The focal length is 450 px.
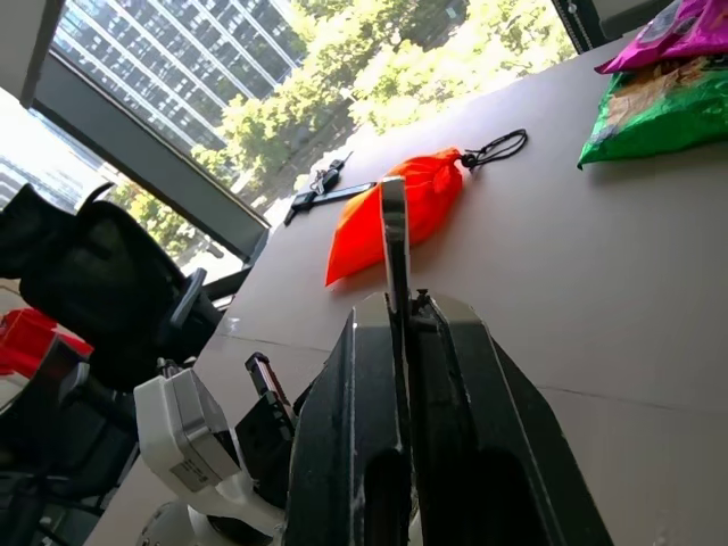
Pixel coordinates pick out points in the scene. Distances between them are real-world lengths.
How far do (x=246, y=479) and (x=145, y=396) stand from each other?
0.06 metres

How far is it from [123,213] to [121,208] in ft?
0.04

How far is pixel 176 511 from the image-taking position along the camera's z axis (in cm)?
24.3

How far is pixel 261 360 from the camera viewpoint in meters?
0.27

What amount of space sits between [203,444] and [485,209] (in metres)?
0.36

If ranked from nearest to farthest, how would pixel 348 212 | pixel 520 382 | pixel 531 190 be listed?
pixel 520 382, pixel 531 190, pixel 348 212

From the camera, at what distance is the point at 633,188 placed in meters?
0.36

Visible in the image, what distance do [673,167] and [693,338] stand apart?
0.15 metres

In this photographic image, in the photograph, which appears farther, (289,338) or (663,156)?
(289,338)

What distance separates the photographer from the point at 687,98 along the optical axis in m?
0.33

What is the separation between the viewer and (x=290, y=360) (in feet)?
1.77

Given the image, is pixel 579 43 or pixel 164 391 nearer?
pixel 164 391

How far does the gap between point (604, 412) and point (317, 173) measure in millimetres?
627

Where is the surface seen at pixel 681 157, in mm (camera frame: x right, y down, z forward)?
(246, -98, 344)

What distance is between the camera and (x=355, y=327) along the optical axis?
0.08 m

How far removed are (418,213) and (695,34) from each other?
0.27 meters

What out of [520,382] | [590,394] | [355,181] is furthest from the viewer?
[355,181]

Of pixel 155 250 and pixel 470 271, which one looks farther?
pixel 155 250

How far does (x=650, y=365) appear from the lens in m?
0.27

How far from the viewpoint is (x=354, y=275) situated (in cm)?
54.6

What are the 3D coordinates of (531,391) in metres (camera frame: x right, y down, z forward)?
(0.024, 0.016, 0.065)

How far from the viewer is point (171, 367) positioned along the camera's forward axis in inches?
9.06

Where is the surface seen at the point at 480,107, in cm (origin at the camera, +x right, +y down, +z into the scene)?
(15.2, -22.8, 57.8)
